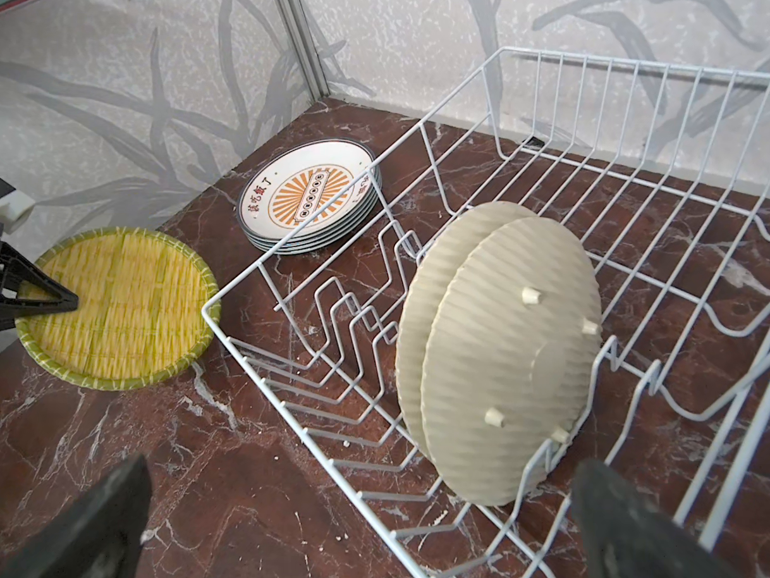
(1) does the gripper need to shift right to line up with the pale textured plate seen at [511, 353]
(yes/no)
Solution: Yes
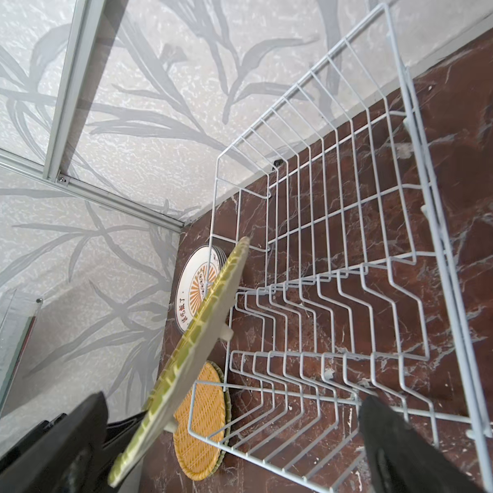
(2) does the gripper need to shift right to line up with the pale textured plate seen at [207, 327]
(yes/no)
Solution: No
